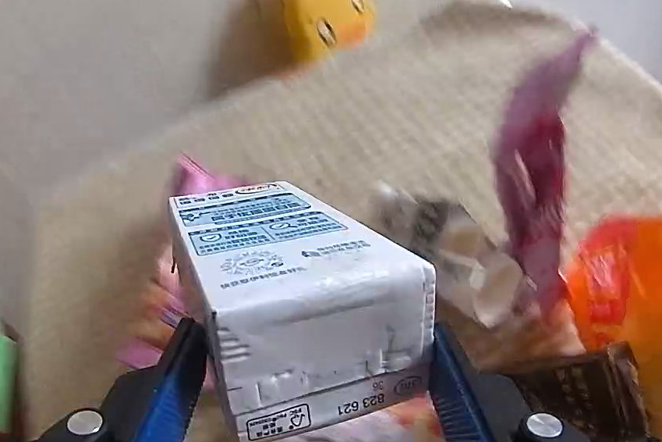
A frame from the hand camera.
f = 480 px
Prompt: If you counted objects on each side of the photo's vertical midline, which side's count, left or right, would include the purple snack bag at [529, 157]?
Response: Right.

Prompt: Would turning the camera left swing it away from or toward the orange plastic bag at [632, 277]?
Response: Away from.

